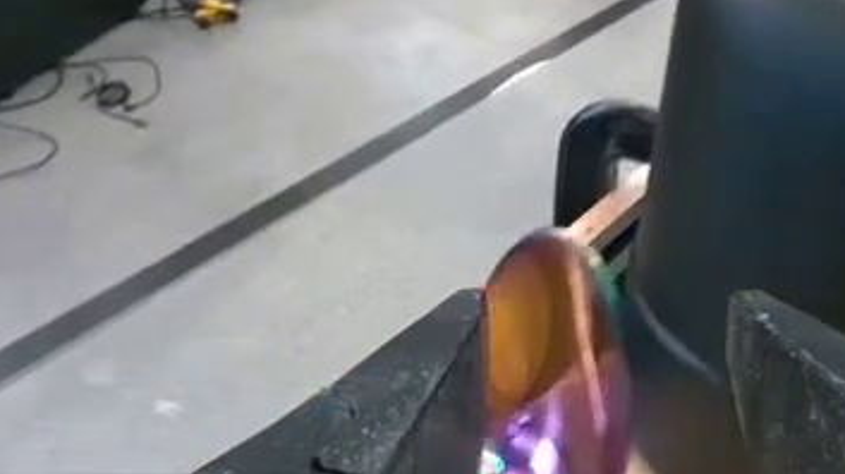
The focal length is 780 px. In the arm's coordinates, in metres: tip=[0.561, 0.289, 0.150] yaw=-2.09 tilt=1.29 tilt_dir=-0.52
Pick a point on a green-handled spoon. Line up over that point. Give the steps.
Green-handled spoon: at (554, 345)
Spot straight below the gripper: (612, 322)
Gap right in the image ~ -0.008 m
Gap up in the image ~ -0.002 m
Image right, in the arm's axes = (cos(yaw), sin(yaw)) = (cos(-2.09), sin(-2.09)) = (-0.496, -0.868)
Image up, in the arm's axes = (-sin(yaw), cos(yaw)) = (0.868, -0.496)
Move = gap right * image right + gap up * image up = -0.008 * (-0.496, -0.868) + (-0.002) * (0.868, -0.496) = (0.002, 0.008) m
Target = tip + move = (0.561, 0.289) + (0.002, 0.008) = (0.563, 0.297) m
Length of the move = sqrt(0.002**2 + 0.008**2) = 0.008 m
Lined up before the move (within 0.02 m)? 0.008 < 0.02, so yes
